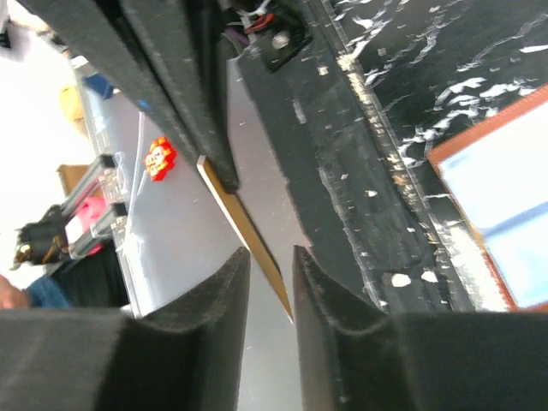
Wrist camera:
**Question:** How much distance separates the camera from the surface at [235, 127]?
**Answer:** Estimated at 464 millimeters.

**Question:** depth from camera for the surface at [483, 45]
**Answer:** I'd say 275 millimeters.

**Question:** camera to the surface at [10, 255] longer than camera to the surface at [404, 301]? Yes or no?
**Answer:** yes

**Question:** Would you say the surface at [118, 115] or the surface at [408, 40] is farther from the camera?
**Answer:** The surface at [118, 115] is deeper.

